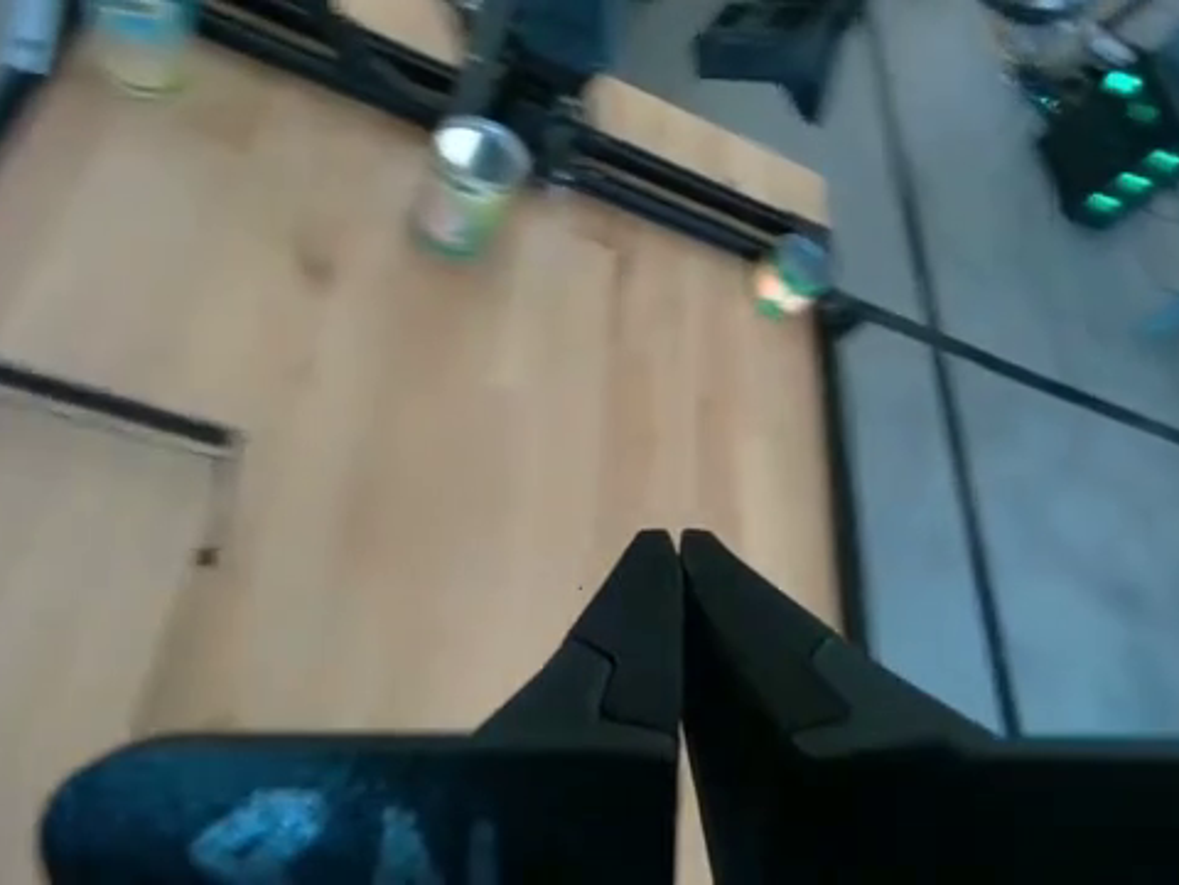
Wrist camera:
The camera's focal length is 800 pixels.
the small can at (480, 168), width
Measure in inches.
2.5
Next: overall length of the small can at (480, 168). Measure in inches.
4.5
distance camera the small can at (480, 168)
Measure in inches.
24.3
